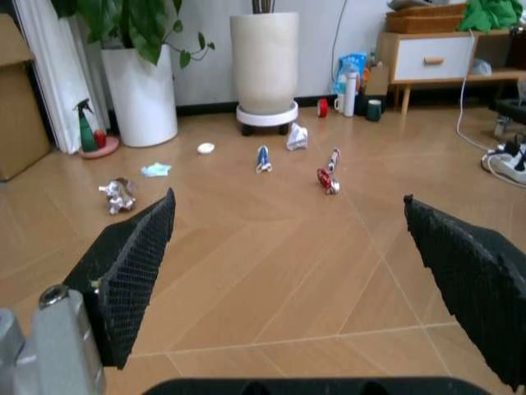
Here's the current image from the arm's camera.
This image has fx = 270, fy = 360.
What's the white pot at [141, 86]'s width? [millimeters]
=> about 339 mm
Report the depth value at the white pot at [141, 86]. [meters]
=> about 1.482 m
